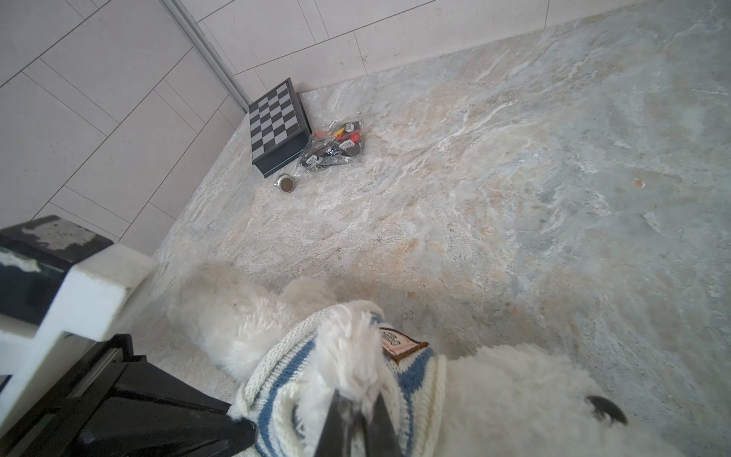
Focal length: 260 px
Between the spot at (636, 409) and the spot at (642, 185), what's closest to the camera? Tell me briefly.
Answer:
I'd say the spot at (636, 409).
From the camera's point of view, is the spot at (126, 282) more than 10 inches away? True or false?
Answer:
False
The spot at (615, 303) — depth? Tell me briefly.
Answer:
About 8.4 inches from the camera.
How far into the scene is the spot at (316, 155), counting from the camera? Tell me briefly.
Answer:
17.2 inches or so.
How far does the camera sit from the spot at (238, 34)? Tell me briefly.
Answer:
24.3 inches.
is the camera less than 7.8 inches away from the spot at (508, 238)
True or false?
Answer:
False
